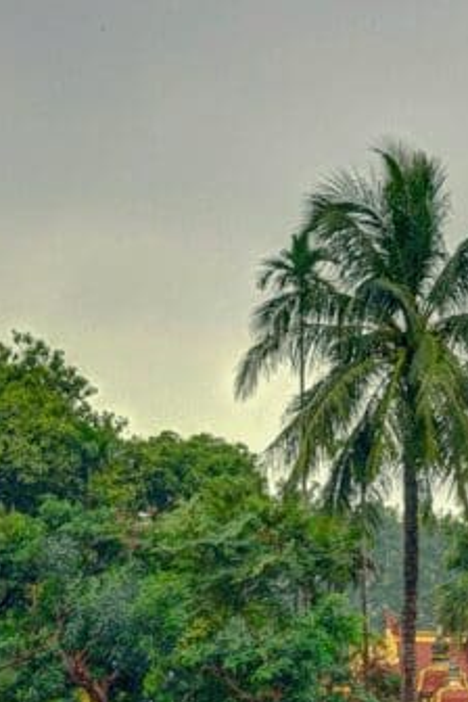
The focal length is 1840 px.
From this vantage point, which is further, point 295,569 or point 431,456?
point 295,569

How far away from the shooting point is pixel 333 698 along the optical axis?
39.4 metres

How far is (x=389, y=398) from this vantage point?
32.5 meters

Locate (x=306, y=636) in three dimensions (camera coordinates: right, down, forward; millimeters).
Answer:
(1404, 5543, 35586)

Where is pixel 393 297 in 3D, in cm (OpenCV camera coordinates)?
(288, -95, 3340)

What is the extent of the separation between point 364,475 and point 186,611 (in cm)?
586

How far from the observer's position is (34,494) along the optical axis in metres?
44.4

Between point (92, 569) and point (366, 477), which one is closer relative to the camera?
point (366, 477)

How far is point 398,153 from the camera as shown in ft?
111

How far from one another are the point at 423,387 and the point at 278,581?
24.2 feet

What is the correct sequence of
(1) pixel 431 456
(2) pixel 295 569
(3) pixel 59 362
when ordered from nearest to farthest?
(1) pixel 431 456
(2) pixel 295 569
(3) pixel 59 362

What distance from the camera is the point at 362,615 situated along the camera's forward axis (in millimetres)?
39139

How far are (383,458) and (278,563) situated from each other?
5131 millimetres

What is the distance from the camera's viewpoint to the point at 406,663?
33.4m

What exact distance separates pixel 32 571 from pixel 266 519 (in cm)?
572

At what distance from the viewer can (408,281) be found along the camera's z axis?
110ft

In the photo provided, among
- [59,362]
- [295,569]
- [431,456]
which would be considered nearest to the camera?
[431,456]

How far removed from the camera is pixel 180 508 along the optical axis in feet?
136

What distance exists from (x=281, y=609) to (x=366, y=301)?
751 centimetres

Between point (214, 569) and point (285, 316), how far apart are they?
544 centimetres

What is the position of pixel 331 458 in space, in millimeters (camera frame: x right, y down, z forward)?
(1775, 1961, 33635)

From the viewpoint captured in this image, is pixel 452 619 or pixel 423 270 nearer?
pixel 423 270

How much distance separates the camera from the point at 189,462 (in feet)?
157
